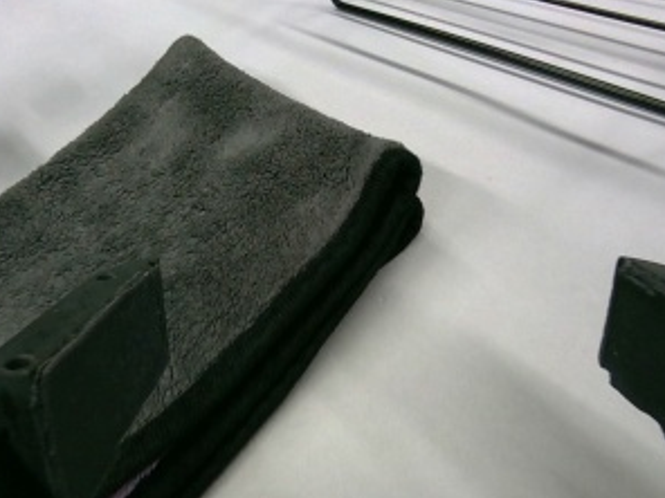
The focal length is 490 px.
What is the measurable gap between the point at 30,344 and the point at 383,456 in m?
0.094

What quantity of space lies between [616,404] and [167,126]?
0.191m

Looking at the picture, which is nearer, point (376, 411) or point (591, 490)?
point (591, 490)

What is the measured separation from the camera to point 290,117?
0.598 feet

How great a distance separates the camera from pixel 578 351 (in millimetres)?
133

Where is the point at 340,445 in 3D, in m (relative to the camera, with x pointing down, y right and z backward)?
(0.054, 0.002, -0.134)

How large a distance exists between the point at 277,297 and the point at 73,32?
311mm

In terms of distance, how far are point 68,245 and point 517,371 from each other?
0.162 meters

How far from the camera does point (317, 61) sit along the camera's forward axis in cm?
24.6

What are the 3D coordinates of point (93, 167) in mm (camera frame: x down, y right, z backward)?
(-35, -101, -206)

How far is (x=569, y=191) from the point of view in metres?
0.163

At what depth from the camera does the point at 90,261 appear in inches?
6.92

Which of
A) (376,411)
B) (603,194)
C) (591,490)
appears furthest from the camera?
(603,194)

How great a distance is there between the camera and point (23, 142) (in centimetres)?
27.2

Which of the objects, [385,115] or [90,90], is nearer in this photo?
[385,115]

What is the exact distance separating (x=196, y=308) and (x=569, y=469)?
10.9 cm

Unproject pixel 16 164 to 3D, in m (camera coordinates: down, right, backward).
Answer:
(-0.045, -0.168, -0.260)

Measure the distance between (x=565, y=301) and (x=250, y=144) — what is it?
12.3 cm

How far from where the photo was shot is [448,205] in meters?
0.173

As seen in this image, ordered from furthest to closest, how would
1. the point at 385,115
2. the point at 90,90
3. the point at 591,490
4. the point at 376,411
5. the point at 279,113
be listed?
the point at 90,90 → the point at 385,115 → the point at 279,113 → the point at 376,411 → the point at 591,490

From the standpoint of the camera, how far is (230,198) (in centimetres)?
17.2

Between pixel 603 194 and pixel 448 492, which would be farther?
pixel 603 194

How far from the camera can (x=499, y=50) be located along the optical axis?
0.686 ft
